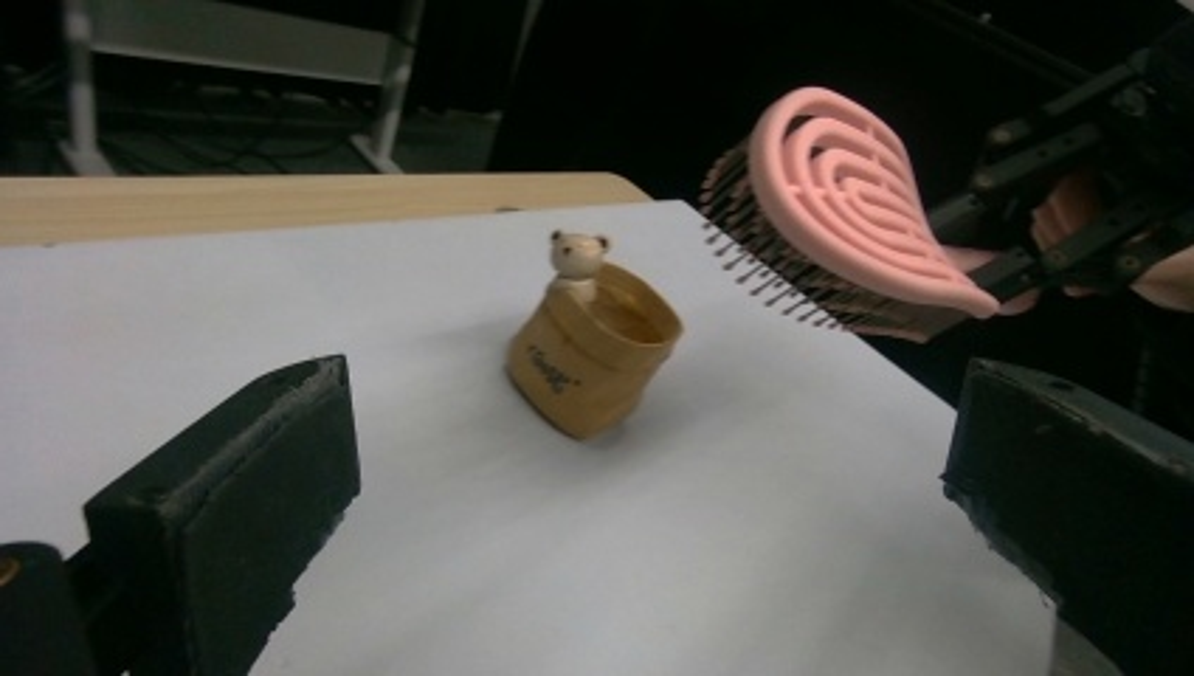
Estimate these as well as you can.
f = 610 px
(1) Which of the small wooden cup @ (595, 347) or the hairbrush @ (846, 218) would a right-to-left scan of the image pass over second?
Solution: The small wooden cup.
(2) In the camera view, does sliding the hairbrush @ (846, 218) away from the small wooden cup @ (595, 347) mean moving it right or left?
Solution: Right.
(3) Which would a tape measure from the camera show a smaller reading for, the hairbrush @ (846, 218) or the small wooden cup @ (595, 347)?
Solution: The hairbrush.
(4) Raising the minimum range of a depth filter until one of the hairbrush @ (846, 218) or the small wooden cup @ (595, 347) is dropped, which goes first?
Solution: The hairbrush.
